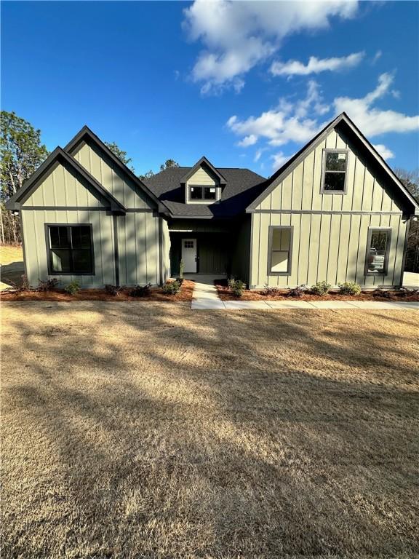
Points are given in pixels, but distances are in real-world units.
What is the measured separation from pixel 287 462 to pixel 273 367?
195 centimetres

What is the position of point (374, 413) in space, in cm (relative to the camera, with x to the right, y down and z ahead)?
(195, 159, 321)

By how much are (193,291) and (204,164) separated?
6.98m

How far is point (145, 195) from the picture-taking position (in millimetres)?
10469

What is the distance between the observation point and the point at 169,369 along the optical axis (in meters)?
4.29

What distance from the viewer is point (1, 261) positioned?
21.2 m

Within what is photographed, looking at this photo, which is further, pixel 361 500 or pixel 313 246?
pixel 313 246

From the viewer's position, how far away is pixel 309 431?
2879mm

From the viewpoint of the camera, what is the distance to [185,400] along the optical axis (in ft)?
11.2

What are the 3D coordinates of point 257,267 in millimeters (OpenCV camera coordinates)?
(1934, -480, 10844)

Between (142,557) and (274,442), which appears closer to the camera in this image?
(142,557)

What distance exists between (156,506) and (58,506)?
2.40ft

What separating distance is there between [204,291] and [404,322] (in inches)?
258

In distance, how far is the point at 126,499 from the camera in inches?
81.8

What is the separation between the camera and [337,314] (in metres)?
7.82

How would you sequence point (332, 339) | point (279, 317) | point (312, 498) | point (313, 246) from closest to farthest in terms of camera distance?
point (312, 498) → point (332, 339) → point (279, 317) → point (313, 246)

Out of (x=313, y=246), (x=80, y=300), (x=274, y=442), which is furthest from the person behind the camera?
(x=313, y=246)

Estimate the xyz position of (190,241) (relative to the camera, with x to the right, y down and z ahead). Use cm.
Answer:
(-106, -218, 1550)

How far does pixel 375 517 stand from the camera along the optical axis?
1.98 meters

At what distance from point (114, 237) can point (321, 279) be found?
843cm

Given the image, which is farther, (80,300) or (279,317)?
(80,300)

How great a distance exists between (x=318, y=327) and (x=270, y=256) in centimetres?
475

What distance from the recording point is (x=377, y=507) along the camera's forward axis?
2057mm
